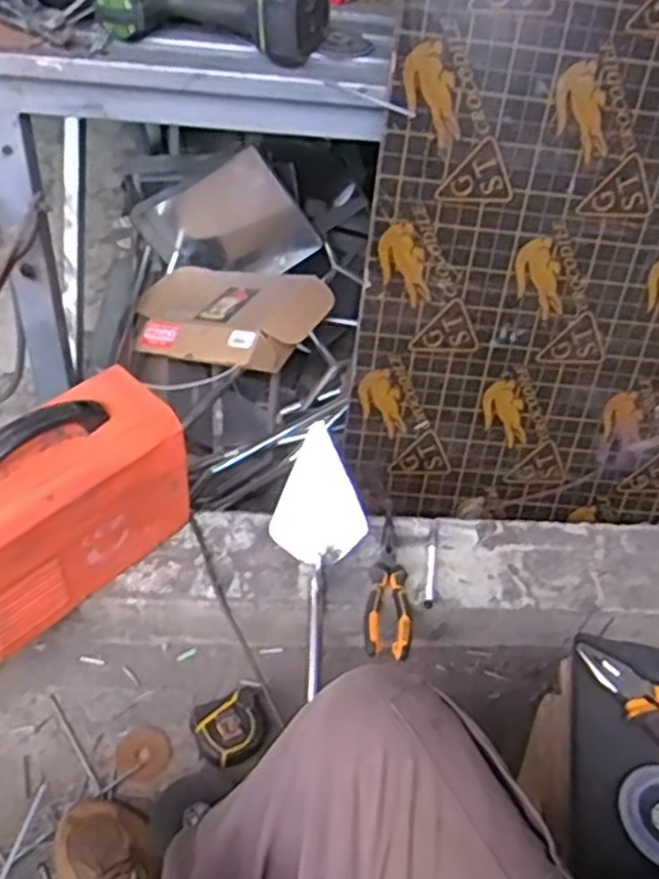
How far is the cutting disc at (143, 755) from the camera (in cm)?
95.2
